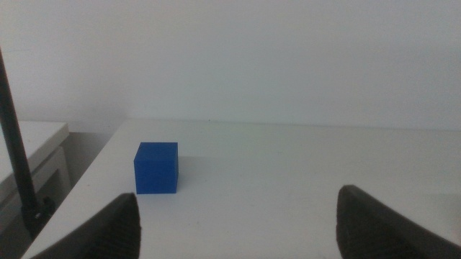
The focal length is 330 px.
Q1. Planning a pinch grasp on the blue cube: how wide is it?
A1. approx. 55 mm

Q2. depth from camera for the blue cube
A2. approx. 418 mm

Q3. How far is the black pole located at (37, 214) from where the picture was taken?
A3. approx. 474 mm

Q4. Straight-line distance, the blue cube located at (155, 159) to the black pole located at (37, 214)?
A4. approx. 210 mm

